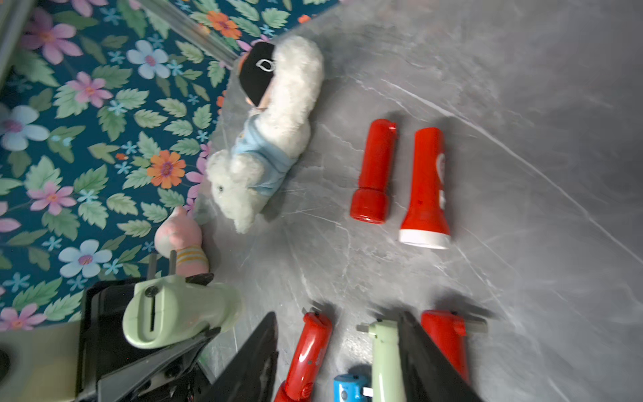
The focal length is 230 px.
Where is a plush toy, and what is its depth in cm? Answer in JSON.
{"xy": [280, 76], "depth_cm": 29.0}
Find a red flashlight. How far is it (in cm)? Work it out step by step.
Pixel: (425, 230)
Edge pixels: (423, 247), (439, 130)
Apparent size = sqrt((439 - 423)^2 + (247 - 130)^2) = 118 px
True size: about 11.6 cm
Depth = focal length * true size / apparent size = 230 * 11.6 / 118 = 22.6 cm
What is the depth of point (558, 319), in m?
0.18
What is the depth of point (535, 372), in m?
0.18
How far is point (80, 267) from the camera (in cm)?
54.4
